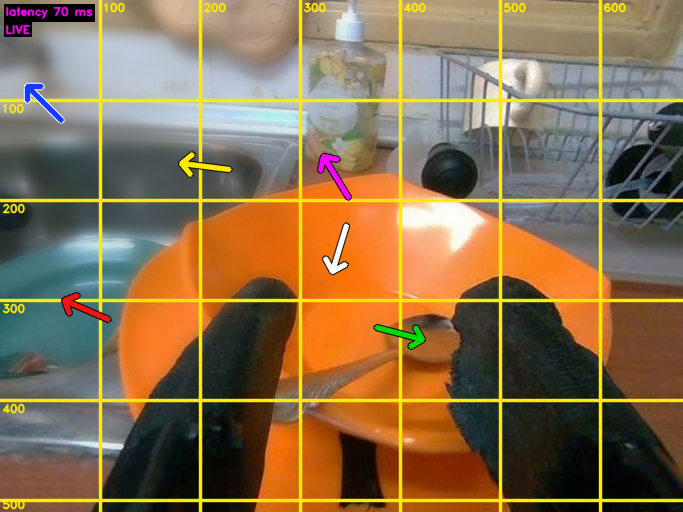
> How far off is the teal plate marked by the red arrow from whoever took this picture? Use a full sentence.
Looking through the camera, the teal plate marked by the red arrow is about 41.3 cm away.
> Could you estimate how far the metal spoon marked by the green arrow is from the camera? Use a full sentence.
In this image, the depth of the metal spoon marked by the green arrow is roughly 23.0 cm.
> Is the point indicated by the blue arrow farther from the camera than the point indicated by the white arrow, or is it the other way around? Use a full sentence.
Given the point indicated by the blue arrow and the point indicated by the white arrow, the farther one from the lens is the point indicated by the blue arrow.
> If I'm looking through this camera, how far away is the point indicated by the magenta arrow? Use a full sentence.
The camera depth at the point indicated by the magenta arrow is 48.3 cm.
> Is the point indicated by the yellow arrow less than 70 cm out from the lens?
Yes.
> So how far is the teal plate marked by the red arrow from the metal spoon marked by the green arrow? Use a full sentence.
In the real scene, the teal plate marked by the red arrow and the metal spoon marked by the green arrow are separated by 36.1 cm, point to point.
